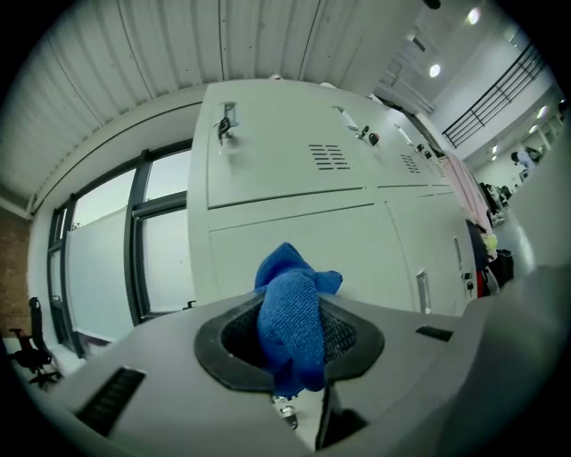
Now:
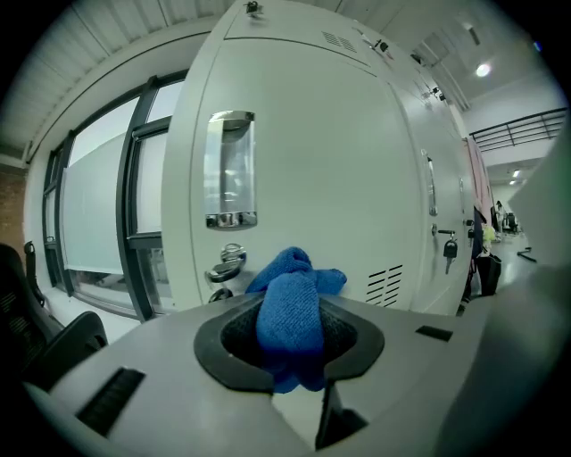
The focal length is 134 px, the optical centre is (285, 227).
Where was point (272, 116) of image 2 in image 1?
hidden
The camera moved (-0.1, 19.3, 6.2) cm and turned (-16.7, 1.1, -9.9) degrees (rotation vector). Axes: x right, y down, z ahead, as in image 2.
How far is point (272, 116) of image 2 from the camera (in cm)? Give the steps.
Same point in image 1: hidden, so can't triangulate
Estimated depth ≈ 10.1 cm
